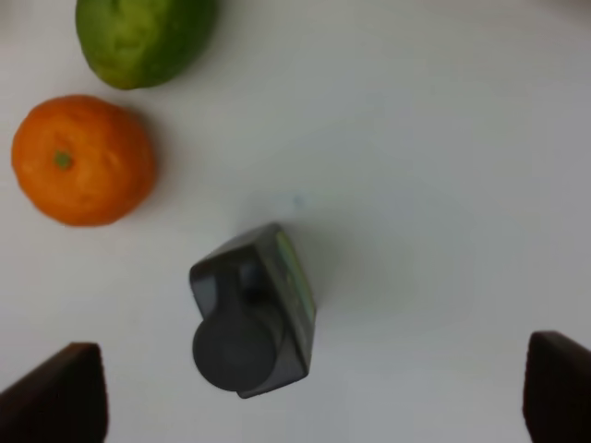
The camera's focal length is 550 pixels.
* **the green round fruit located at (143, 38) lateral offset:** 76 mm to the left
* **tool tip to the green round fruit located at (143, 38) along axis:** 184 mm
